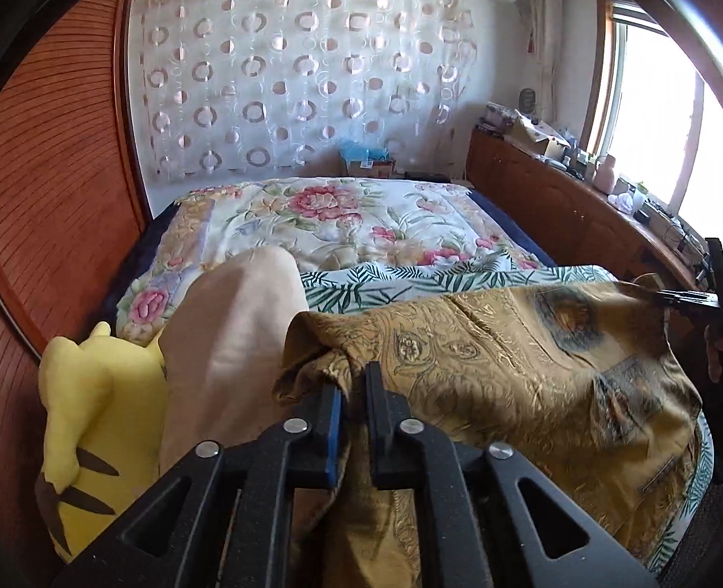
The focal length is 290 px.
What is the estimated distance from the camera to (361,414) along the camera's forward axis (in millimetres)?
98

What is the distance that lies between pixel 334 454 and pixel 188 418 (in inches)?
5.03

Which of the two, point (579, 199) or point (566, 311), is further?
point (579, 199)

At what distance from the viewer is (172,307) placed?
0.508 metres

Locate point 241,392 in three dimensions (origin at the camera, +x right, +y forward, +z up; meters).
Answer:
(-0.072, 0.155, -0.059)

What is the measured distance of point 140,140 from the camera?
1.268 metres

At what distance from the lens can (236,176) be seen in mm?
1674

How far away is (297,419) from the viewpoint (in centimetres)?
7.7

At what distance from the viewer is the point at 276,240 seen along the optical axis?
2.724 ft

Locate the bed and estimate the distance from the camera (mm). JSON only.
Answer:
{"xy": [343, 230], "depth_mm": 900}

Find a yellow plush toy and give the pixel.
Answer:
(92,417)

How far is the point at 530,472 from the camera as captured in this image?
51 millimetres

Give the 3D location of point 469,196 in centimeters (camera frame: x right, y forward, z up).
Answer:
(53.2, 129.7, 48.1)

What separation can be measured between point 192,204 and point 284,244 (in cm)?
47.7

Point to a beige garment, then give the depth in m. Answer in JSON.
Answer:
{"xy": [235, 341], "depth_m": 0.174}

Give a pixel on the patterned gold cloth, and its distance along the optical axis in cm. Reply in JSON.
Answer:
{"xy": [525, 361], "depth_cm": 19.0}

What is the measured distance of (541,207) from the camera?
4.604ft

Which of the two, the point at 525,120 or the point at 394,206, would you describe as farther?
the point at 525,120

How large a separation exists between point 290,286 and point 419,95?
194.5 centimetres

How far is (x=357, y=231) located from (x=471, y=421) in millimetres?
805
